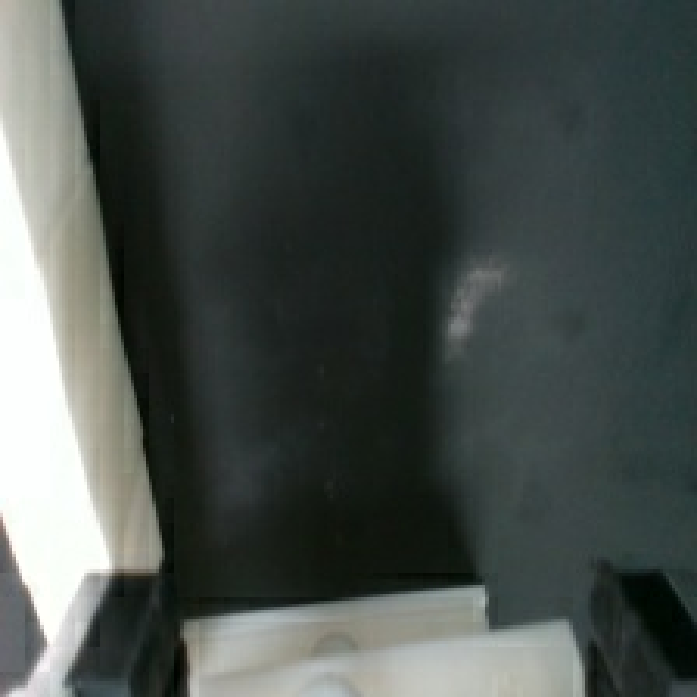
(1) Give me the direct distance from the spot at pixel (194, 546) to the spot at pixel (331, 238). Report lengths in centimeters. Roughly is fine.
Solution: The spot at pixel (194, 546) and the spot at pixel (331, 238) sit about 8cm from each other.
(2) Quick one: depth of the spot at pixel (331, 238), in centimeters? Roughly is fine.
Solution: The camera sees the spot at pixel (331, 238) at a depth of 13cm.
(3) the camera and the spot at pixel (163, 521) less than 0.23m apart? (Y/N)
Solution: Y.
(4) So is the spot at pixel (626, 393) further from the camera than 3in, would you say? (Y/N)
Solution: Y.
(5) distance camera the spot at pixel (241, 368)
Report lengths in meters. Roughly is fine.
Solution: The z-distance from the camera to the spot at pixel (241, 368) is 0.14m.
